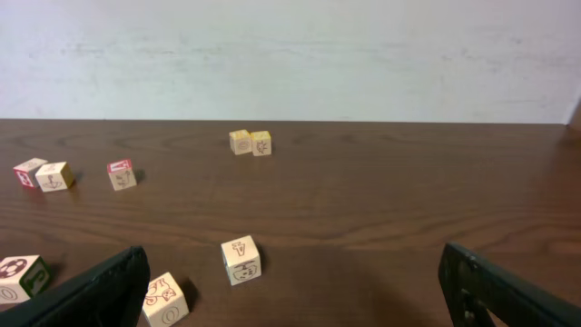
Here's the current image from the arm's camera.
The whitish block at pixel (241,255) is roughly 3.2 cm across.
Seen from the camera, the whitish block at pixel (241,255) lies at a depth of 27.4 cm.
